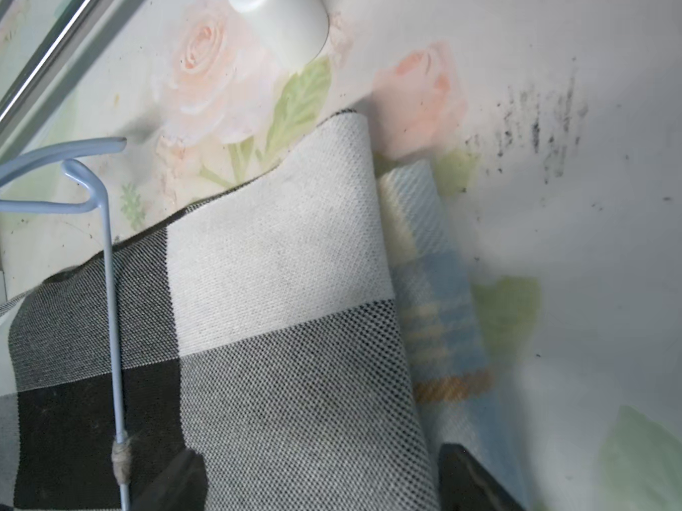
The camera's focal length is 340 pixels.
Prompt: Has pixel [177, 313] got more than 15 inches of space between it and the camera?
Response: no

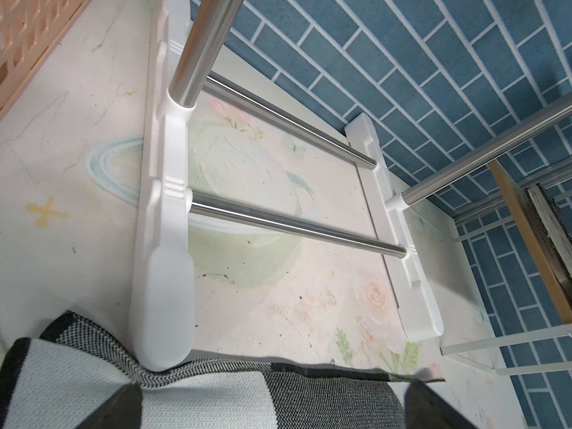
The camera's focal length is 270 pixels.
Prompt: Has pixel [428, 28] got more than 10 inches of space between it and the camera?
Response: yes

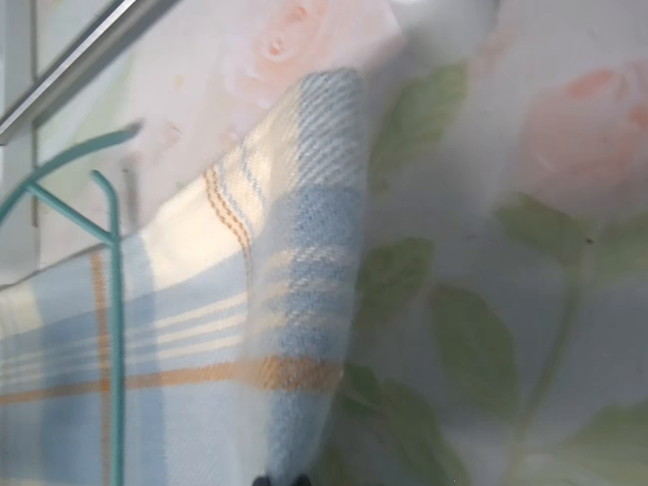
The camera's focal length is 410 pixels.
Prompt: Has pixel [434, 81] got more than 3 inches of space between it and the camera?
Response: yes

